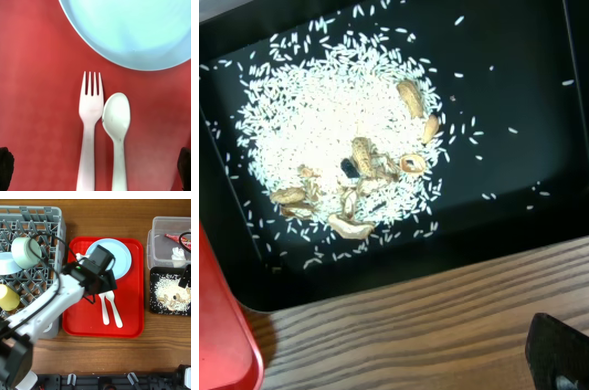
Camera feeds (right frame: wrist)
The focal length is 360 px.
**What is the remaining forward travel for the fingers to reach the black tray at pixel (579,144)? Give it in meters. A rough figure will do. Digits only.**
0.16

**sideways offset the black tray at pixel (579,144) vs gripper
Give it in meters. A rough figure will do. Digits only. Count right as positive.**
0.15

